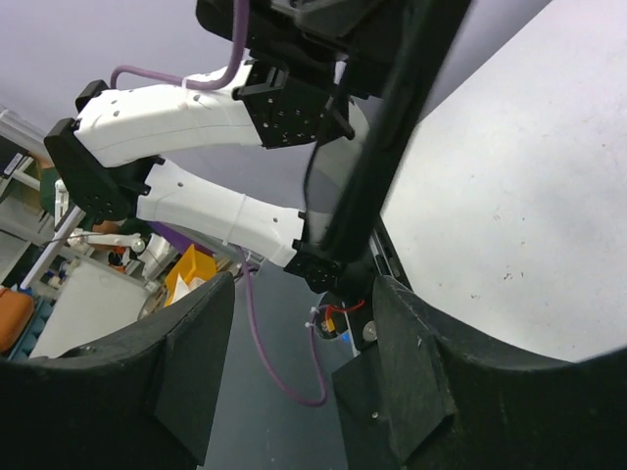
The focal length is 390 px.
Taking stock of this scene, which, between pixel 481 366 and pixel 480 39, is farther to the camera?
pixel 480 39

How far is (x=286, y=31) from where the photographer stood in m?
0.272

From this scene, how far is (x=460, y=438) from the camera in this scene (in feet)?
0.218

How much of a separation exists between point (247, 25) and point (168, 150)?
0.155 m

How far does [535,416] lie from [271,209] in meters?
0.450

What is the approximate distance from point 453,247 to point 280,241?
223 mm

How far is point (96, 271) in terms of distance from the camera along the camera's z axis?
2798mm

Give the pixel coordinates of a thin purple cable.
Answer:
(235,34)

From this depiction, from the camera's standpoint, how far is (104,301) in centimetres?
269.9

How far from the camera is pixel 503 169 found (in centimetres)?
49.8

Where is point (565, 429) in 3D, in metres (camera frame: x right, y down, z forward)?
(0.029, 0.023, 0.044)

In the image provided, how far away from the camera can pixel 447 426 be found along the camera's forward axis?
0.232 feet

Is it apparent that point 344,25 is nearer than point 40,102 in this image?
Yes

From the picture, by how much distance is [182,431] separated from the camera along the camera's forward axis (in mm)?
87

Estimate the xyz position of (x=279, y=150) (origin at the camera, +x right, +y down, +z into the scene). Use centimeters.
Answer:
(-6.1, -16.1, 74.5)

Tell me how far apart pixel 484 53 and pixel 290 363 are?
628 millimetres

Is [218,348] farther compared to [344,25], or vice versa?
[344,25]

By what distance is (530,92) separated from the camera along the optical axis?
528 mm
